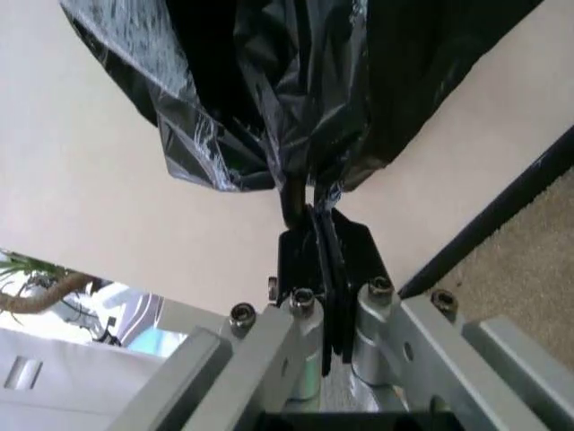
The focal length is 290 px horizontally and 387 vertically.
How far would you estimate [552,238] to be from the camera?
1.496ft

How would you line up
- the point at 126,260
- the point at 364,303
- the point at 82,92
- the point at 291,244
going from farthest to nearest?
the point at 126,260 → the point at 82,92 → the point at 291,244 → the point at 364,303

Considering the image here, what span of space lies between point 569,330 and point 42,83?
2.515ft

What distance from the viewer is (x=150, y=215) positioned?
0.497 m

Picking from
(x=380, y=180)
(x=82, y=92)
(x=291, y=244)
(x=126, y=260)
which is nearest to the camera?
(x=291, y=244)

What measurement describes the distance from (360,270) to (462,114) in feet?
1.300

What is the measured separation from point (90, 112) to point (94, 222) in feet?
0.566

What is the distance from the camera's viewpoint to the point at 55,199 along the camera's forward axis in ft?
1.542

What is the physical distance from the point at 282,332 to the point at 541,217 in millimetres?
587

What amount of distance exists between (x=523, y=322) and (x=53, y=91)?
73.8 cm

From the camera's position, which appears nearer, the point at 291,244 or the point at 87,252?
the point at 291,244

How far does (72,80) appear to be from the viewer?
36.4cm

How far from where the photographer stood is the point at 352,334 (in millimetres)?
100

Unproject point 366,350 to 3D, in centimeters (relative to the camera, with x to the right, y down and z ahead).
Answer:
(2.7, 3.3, 9.4)

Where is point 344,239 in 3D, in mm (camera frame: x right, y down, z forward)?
(25, 7, 117)

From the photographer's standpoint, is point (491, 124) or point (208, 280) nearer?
point (491, 124)

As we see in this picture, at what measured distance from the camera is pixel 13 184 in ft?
1.472

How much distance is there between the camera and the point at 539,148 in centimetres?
44.3

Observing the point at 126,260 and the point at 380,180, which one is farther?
the point at 126,260

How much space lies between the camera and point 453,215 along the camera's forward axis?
0.521 m

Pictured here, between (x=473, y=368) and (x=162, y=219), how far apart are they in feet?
1.669

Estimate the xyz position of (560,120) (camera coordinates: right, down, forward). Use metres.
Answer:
(0.404, -0.104, 0.417)

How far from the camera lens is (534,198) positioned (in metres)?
0.489
